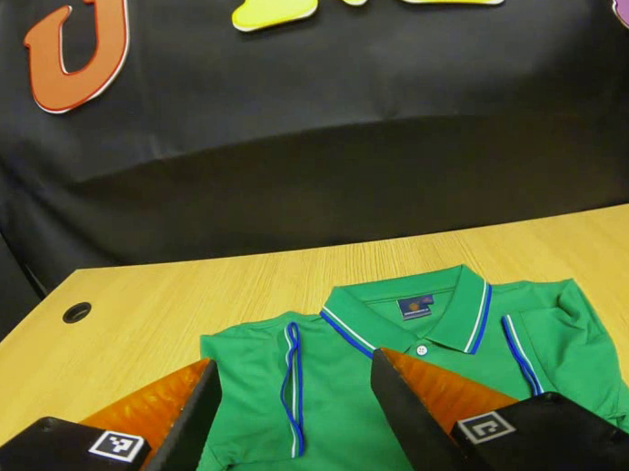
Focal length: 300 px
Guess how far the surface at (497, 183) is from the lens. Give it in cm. 40.9 centimetres
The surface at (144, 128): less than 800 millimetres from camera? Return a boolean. True
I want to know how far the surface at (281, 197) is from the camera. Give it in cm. 43.0 centimetres
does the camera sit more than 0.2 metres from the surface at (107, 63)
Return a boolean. True
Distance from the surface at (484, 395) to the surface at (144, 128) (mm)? 506 millimetres
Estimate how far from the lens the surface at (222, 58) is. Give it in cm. 32.5 centimetres
